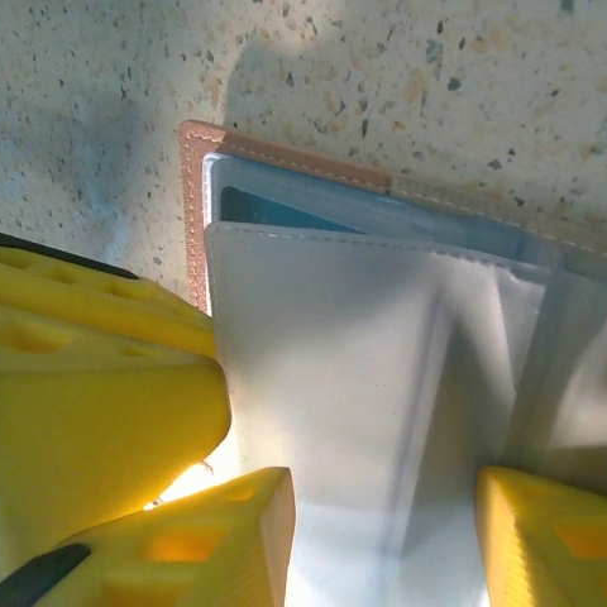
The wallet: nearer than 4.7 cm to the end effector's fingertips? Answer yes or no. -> Yes
